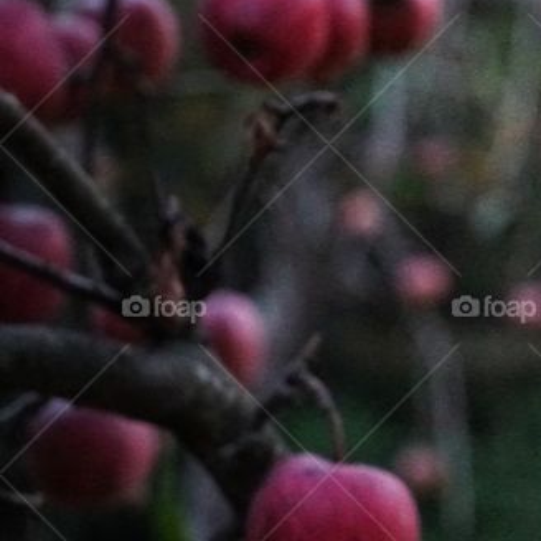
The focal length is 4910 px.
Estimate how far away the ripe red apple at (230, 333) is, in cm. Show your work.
Opposite edges: (205, 300), (264, 371)
Actual size: about 4.1 cm
Apparent size = sqrt((264 - 205)^2 + (371 - 300)^2) = 92 px
Depth = focal length * actual size / apparent size = 4910 * 4.1 / 92 = 218.8 cm
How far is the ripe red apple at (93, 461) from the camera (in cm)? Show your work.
Opposite edges: (28, 445), (151, 474)
Actual size: about 5.2 cm
Apparent size = sqrt((151 - 28)^2 + (474 - 445)^2) = 126 px
Depth = focal length * actual size / apparent size = 4910 * 5.2 / 126 = 202.6 cm
